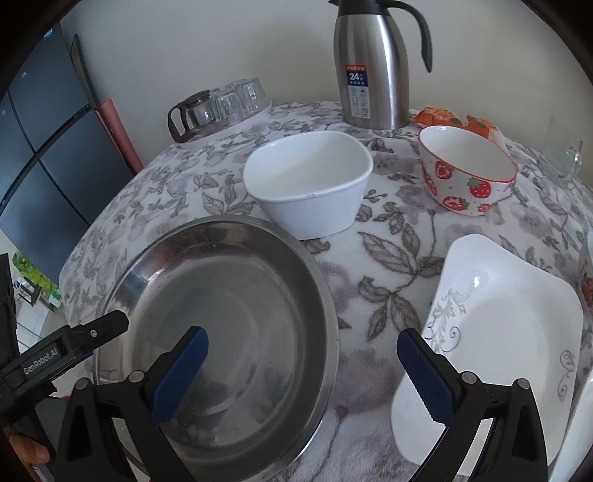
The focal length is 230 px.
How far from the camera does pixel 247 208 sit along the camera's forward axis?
254 millimetres

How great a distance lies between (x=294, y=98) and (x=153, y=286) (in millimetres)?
565

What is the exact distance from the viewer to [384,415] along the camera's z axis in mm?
115

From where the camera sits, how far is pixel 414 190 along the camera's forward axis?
0.726 feet

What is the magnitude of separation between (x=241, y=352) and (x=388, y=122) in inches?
15.13

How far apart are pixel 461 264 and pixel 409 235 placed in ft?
0.206

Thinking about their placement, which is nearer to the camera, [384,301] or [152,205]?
[384,301]

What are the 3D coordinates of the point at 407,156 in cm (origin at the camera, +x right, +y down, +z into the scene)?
(14.0, -13.7, 25.3)

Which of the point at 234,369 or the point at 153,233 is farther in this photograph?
the point at 153,233

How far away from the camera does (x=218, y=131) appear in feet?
1.470

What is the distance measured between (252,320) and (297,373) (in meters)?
0.056

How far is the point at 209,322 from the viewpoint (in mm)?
179

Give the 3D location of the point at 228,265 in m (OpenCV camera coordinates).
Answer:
(-0.069, 0.004, 0.210)

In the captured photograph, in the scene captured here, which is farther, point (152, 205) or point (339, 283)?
point (152, 205)

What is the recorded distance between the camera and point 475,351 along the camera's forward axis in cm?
11.6

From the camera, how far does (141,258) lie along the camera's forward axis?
0.199m

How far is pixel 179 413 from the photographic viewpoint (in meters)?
0.134
